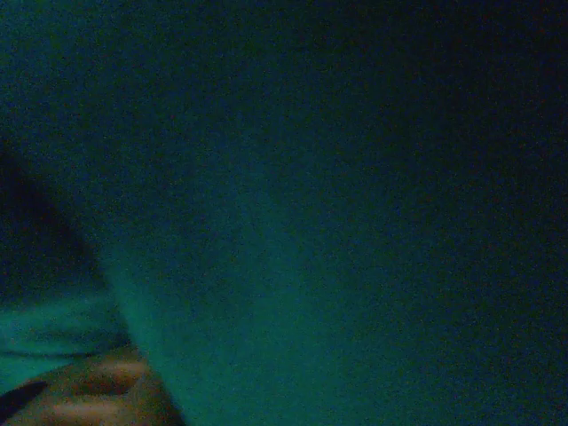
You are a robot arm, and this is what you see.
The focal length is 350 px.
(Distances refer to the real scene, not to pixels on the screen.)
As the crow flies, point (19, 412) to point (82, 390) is 0.9cm.
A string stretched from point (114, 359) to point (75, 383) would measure 0.9cm.
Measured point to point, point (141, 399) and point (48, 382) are 2.0cm apart.
